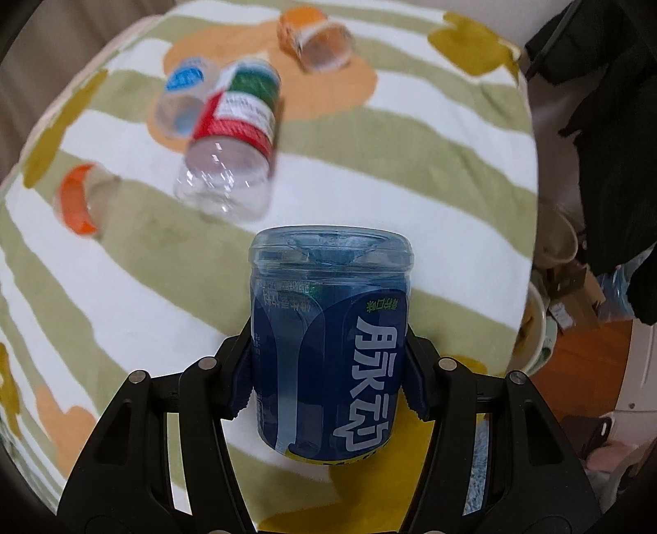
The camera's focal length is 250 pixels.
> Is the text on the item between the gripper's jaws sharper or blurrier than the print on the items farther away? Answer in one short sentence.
The text on the item between the jaws is sharper than the print on the items farther away.
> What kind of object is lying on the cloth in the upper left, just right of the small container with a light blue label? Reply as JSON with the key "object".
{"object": "plastic bottle"}
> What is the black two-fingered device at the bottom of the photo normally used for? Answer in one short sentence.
It is used for grasping and holding objects.
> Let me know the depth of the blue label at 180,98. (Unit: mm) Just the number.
185
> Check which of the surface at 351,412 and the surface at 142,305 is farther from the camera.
surface at 142,305
